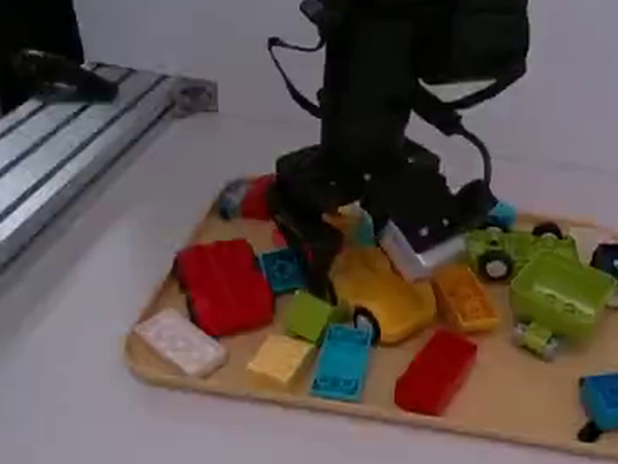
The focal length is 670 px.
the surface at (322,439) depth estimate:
42.0 cm
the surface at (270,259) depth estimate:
53.2 cm
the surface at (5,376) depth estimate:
46.6 cm
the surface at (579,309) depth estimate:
46.5 cm
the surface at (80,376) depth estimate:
46.7 cm
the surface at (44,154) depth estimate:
64.1 cm
